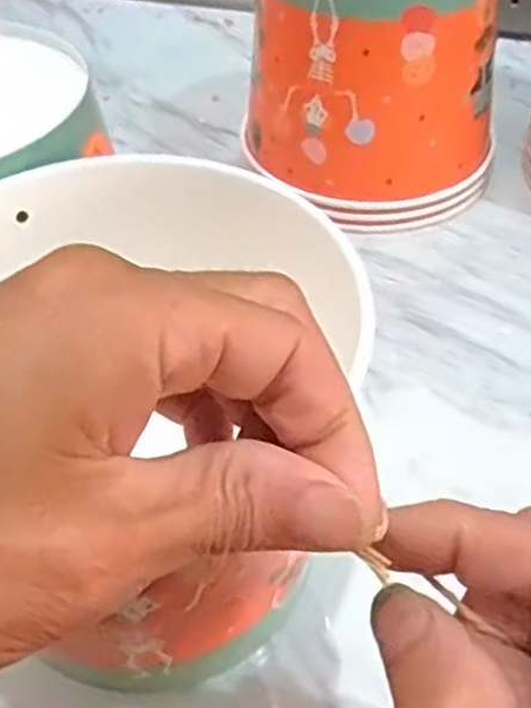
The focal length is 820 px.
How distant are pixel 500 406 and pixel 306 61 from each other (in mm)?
211

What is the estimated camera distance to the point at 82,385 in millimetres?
144

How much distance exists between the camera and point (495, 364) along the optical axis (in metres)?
0.418

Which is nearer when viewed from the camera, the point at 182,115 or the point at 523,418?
the point at 523,418

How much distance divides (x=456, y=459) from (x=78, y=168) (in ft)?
0.693

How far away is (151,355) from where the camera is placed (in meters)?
0.151

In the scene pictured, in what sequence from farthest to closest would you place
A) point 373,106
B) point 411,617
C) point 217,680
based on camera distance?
1. point 373,106
2. point 217,680
3. point 411,617

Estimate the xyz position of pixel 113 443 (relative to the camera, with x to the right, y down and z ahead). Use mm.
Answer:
(-29, 17, 158)

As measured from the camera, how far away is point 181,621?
0.874 feet

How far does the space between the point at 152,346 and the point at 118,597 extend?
0.151 feet

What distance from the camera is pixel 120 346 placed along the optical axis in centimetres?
14.8

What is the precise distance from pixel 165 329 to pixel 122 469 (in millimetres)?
28

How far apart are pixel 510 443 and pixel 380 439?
6.1 cm

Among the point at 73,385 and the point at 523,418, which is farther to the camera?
the point at 523,418

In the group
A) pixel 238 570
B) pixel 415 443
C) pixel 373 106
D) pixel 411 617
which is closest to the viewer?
pixel 411 617

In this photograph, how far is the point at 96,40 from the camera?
0.672 m

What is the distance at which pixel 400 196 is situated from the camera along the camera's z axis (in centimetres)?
48.2

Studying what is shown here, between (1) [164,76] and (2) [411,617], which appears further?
(1) [164,76]

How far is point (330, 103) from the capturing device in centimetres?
45.0

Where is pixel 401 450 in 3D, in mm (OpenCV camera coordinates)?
(64, 45, 386)

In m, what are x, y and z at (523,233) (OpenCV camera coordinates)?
(0.156, -0.073, 0.493)

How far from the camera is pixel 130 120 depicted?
586 mm

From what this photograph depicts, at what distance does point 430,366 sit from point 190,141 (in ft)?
0.835
